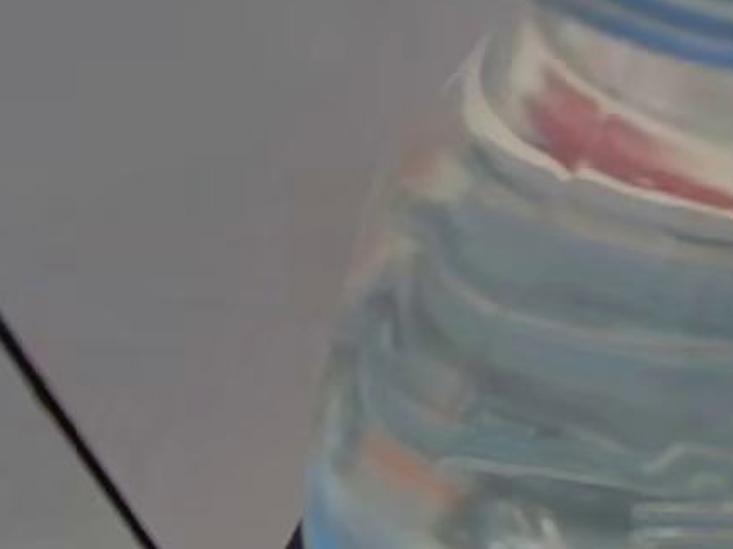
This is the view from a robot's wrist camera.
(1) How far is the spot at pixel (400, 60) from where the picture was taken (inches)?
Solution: 12.1 inches.
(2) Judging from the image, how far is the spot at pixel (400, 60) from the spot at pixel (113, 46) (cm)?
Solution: 7.4 centimeters.
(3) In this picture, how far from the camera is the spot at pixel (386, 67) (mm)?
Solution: 308 millimeters.
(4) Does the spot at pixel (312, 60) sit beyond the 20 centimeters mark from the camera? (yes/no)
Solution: Yes.
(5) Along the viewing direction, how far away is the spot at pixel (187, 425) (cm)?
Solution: 33.7 centimeters.
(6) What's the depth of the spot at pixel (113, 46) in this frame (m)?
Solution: 0.276 meters.
